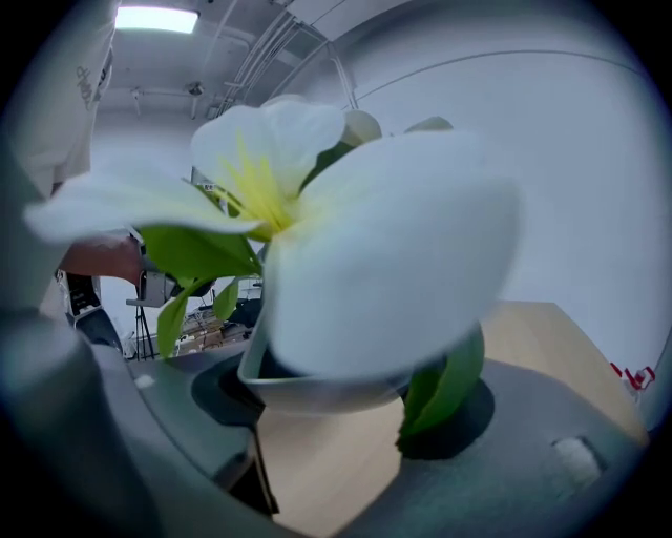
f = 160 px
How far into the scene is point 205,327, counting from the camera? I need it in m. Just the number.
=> 1.54
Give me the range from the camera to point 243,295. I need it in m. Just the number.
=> 2.01
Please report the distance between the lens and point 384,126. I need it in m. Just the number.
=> 0.77
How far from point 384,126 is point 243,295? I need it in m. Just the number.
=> 2.39
